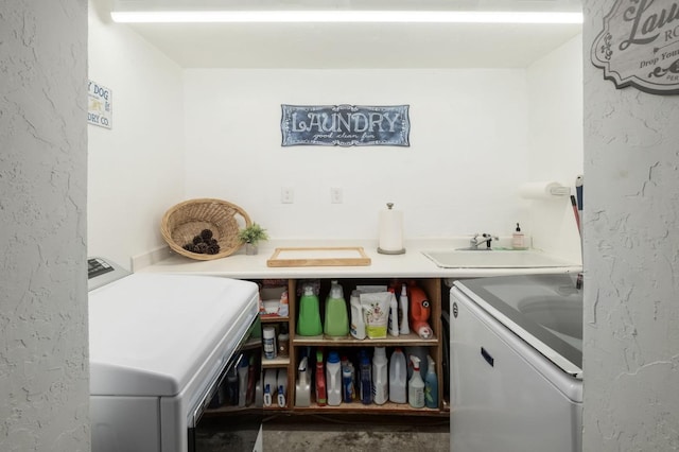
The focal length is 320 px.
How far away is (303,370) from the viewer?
1.62m

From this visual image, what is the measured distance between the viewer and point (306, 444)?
5.04ft

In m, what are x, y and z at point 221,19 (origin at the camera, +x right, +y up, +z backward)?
(-0.51, 0.89, -1.39)

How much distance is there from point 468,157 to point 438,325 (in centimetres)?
110

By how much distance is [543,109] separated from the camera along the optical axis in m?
1.90

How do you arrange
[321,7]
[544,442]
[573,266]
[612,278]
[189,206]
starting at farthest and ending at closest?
1. [189,206]
2. [573,266]
3. [321,7]
4. [544,442]
5. [612,278]

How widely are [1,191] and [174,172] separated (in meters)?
1.80

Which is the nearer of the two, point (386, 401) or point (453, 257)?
point (386, 401)

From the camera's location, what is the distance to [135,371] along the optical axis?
1.76 feet

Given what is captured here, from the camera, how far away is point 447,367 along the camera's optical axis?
1.63 metres

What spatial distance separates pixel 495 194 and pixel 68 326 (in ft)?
7.12

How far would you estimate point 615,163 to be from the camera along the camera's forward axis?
14.8 inches

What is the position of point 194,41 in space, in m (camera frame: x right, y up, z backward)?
(-0.76, 0.97, -1.70)

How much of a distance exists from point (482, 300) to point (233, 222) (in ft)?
4.83

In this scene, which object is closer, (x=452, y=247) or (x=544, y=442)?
(x=544, y=442)

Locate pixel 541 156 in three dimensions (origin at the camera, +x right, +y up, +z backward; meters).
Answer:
(1.21, 0.41, -1.93)

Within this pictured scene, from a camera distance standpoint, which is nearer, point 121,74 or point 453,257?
point 121,74

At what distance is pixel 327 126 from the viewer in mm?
2059

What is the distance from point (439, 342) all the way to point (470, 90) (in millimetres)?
1543

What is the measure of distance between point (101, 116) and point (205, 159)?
71cm

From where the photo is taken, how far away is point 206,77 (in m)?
2.04

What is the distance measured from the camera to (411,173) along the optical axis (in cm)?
208

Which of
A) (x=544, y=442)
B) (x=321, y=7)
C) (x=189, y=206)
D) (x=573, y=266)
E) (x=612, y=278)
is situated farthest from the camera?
(x=189, y=206)
